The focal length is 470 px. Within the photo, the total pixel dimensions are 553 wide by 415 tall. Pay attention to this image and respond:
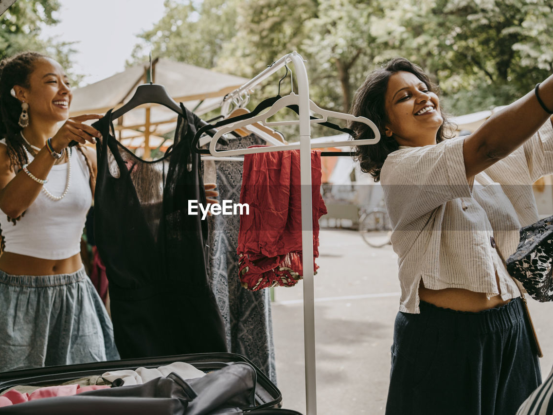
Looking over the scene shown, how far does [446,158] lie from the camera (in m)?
1.32

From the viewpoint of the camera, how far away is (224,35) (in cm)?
2669

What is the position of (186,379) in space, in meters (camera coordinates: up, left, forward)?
(-0.48, 0.25, 1.29)

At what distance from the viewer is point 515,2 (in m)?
11.6

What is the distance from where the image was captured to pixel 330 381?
388 cm

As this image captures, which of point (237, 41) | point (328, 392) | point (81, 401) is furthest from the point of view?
point (237, 41)

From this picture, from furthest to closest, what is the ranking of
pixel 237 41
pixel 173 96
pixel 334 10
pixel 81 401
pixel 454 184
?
pixel 237 41, pixel 334 10, pixel 173 96, pixel 454 184, pixel 81 401

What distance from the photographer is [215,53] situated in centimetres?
2774

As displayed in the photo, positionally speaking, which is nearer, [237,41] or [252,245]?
[252,245]

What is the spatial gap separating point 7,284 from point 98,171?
729 mm

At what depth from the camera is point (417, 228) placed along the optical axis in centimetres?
158

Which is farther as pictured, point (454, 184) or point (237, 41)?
point (237, 41)

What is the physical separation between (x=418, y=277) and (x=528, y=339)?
1.53 ft

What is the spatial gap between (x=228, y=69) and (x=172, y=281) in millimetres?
15883

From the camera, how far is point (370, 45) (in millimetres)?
13640

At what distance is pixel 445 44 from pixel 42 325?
12.9 m

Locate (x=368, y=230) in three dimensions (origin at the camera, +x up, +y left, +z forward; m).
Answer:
(-0.61, -2.43, 12.39)

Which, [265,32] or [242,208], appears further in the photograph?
[265,32]

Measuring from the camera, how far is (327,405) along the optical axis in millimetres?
3464

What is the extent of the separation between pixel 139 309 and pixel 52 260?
0.60m

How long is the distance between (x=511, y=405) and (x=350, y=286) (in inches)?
213

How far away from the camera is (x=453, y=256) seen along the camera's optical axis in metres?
1.55

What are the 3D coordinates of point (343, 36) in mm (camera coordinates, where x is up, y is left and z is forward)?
(4815, -1872, 13129)
